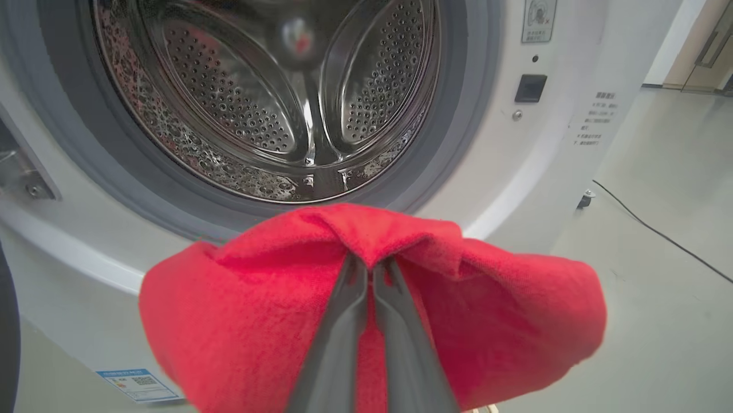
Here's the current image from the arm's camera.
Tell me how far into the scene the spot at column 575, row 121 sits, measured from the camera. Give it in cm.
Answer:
22.0 centimeters
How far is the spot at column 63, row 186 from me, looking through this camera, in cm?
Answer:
20.5 centimeters
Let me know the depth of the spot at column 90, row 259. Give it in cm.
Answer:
23.7 centimeters
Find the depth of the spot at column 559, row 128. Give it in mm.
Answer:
227 millimeters
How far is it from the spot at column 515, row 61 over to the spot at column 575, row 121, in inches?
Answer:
2.8 inches
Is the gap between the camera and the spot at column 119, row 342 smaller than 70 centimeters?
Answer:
yes
